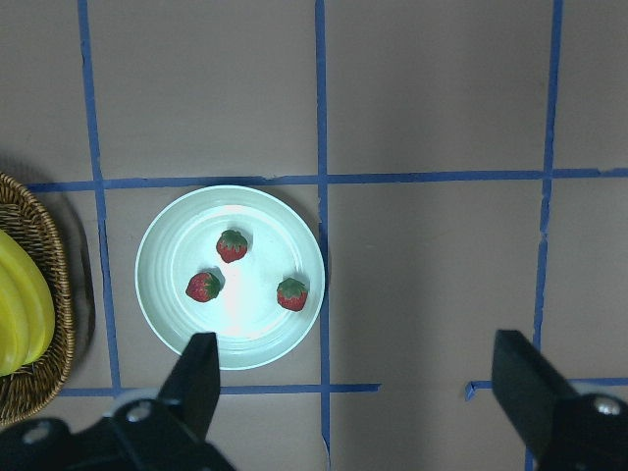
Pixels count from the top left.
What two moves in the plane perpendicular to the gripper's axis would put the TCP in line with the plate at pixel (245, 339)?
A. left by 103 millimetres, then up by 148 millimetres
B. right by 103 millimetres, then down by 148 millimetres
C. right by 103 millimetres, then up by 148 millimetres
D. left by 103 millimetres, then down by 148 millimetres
D

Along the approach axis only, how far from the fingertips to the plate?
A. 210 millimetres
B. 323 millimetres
B

